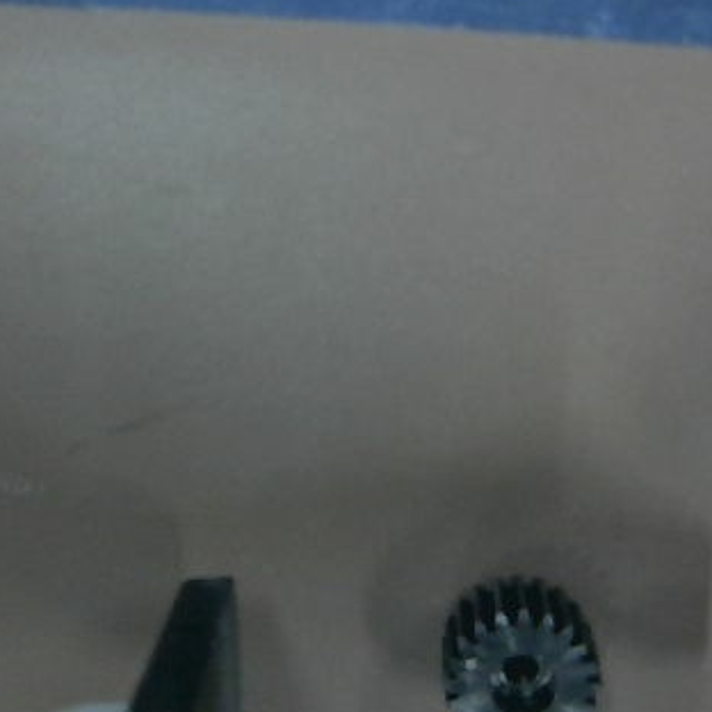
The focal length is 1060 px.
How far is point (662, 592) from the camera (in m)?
0.155
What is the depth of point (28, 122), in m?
0.145
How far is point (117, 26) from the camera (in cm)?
14.3
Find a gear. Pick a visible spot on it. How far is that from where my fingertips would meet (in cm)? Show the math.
Where the fingertips would meet: at (478, 618), depth ≈ 16.0 cm
Gear: at (519, 658), depth ≈ 15.0 cm
Forward = object depth − fingertip depth = 15.0 − 16.0 = -1.0 cm
Right of the fingertips ≈ 0.5 cm
Down from the fingertips ≈ 0.2 cm
Distance = √(forward² + right² + down²) = √((-1.0)² + 0.5² + 0.2²) = 1.1 cm
